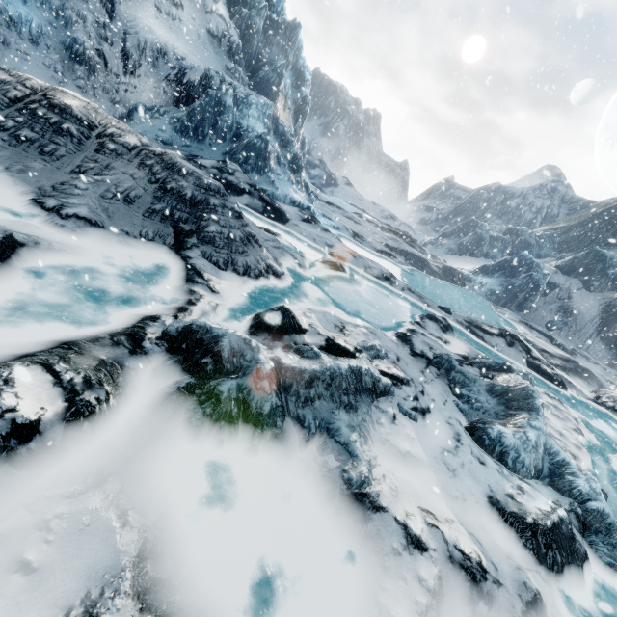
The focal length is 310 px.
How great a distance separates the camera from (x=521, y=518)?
4.66m

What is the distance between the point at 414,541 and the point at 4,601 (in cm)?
366

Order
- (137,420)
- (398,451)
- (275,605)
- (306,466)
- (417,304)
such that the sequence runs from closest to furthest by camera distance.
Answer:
(275,605), (137,420), (306,466), (398,451), (417,304)

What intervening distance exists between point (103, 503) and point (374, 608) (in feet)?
8.91

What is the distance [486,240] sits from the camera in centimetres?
4516

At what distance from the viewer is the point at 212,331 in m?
4.56

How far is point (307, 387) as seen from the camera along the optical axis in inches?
186

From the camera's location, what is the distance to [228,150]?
19.3m

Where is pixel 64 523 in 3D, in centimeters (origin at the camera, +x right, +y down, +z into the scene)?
(-190, 167, 240)

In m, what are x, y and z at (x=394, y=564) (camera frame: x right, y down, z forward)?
(0.94, 2.78, 3.35)

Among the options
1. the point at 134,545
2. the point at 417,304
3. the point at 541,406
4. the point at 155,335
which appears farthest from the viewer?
the point at 417,304

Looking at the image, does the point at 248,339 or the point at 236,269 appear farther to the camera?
the point at 236,269

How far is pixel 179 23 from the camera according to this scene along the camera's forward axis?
24.6 meters

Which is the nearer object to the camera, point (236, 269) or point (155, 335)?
point (155, 335)

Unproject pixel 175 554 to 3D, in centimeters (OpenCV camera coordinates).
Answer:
(-113, 211, 264)

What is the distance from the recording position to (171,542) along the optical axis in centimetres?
269

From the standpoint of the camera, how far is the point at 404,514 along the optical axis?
12.5 ft

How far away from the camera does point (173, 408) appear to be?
145 inches

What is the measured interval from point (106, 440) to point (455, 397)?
7035 millimetres

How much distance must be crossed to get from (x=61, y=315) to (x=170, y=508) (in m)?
3.18

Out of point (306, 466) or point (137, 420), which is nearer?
point (137, 420)

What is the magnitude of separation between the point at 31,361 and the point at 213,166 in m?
14.7

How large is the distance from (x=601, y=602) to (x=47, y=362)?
815 cm
